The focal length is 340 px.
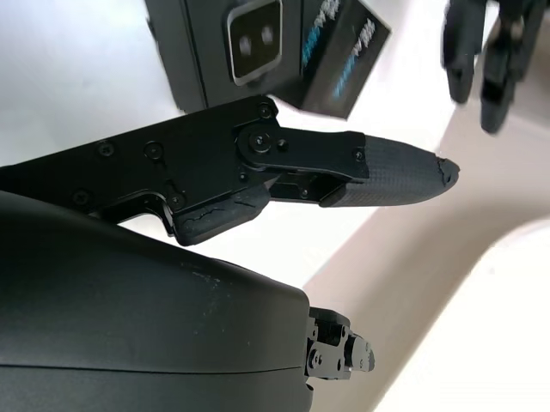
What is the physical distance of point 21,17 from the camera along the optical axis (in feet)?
0.48

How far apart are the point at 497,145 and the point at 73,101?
1.09 meters

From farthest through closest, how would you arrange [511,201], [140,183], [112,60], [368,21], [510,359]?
[511,201] > [510,359] > [368,21] > [112,60] > [140,183]

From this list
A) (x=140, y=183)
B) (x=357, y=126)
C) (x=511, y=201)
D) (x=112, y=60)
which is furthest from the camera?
(x=511, y=201)

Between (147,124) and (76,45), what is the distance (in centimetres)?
6.0

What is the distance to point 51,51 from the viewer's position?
0.16 m

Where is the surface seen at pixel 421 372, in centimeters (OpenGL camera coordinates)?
(29.6, -35.4, -71.2)

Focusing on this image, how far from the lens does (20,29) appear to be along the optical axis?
148mm

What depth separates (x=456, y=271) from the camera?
81.9 centimetres

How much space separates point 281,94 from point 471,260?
2.464 feet

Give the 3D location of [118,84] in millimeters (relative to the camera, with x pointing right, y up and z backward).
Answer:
(-93, 69, -191)

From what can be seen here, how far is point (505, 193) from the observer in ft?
2.93

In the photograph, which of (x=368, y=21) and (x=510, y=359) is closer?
(x=368, y=21)

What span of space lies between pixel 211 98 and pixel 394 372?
29.09 inches

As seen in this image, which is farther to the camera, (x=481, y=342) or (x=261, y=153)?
(x=481, y=342)

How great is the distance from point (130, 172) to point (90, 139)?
147mm

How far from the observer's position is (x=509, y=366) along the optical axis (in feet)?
2.29

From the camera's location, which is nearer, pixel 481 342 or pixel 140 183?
pixel 140 183

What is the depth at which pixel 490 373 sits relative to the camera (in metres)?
0.70

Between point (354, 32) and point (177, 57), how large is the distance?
0.530ft

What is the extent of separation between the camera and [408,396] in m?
0.69

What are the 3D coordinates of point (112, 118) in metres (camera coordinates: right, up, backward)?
(-0.101, 0.052, -0.198)

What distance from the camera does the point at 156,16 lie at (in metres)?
0.18
